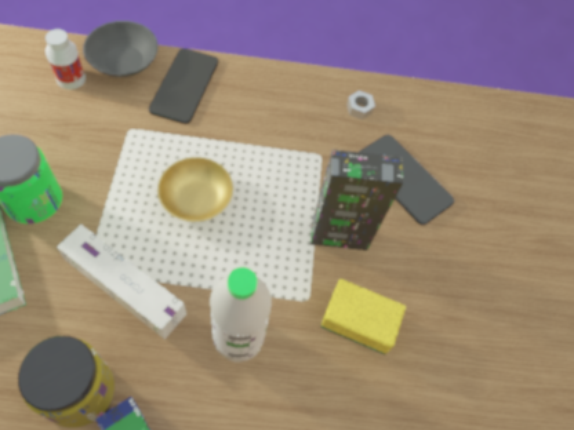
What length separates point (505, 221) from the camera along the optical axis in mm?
847

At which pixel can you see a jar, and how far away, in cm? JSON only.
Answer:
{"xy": [20, 178], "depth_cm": 68.0}

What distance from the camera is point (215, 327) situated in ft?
2.059

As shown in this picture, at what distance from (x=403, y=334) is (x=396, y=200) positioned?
202mm

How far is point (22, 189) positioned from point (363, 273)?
0.460 m

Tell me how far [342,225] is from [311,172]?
146mm

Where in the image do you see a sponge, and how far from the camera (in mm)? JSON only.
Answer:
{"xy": [363, 317], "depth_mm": 714}

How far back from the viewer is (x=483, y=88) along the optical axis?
3.175ft

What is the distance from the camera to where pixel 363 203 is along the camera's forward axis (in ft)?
2.238

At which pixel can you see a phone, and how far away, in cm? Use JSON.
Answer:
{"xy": [184, 86], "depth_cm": 90.1}

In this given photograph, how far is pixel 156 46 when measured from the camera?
901 millimetres

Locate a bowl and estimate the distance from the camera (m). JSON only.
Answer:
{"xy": [195, 189], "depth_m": 0.818}

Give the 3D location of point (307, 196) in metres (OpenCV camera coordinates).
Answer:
(0.030, -0.028, 0.835)

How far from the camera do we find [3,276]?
70.3cm

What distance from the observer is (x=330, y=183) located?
0.648 m

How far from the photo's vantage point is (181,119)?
870 mm

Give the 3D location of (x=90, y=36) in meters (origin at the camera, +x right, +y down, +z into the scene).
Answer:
(-0.320, -0.291, 0.900)
